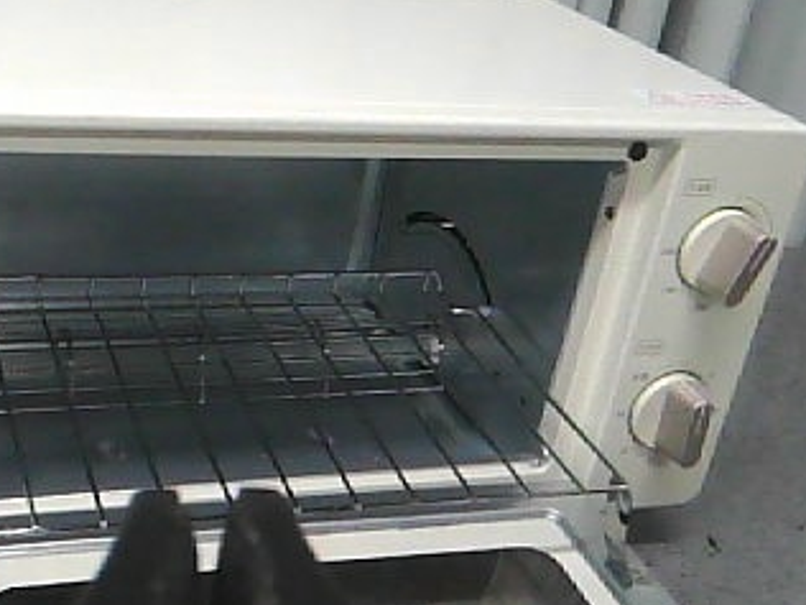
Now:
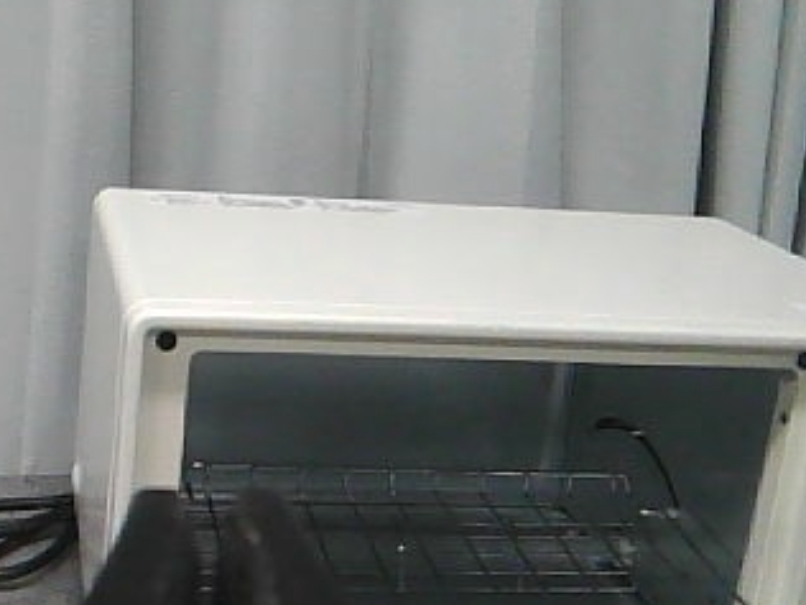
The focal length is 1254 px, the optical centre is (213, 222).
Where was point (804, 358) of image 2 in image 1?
[637, 150]
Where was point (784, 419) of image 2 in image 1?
[610, 214]
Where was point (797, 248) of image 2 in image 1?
[610, 31]
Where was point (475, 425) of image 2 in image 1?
[283, 222]
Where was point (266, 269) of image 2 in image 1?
[46, 52]
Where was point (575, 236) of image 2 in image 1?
[395, 15]
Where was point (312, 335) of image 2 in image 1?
[99, 132]
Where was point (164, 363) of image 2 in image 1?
out of view
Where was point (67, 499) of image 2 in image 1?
out of view
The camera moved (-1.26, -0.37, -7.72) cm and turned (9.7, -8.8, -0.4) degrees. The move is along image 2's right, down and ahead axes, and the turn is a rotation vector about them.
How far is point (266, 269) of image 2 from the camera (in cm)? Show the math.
Match in image 1: (46, 52)
Lens distortion: small
Corrected for the turn = (46, 52) rotated by (-9.7, 8.8, 0.4) degrees = (241, 266)
Disparity in x = 241 - 266 = -25 px
Pixels from centre = 241 - 213 = 28 px
Depth = (focal length * move right - pixels from centre * move ahead) / disparity = (1254 * (-1.26) - 28 * (-7.72)) / (-25) = (-1580.04 - (-216.16)) / (-25) = -1363.88 / (-25) = 54.6 cm
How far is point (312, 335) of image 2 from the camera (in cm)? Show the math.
Match in image 1: (99, 132)
Lens distortion: small
Corrected for the turn = (99, 132) rotated by (-9.7, 8.8, 0.4) degrees = (292, 345)
Disparity in x = 292 - 312 = -20 px
Pixels from centre = 292 - 213 = 79 px
Depth = (focal length * move right - pixels from centre * move ahead) / disparity = (1254 * (-1.26) - 79 * (-7.72)) / (-20) = (-1580.04 - (-609.88)) / (-20) = -970.16 / (-20) = 48.5 cm
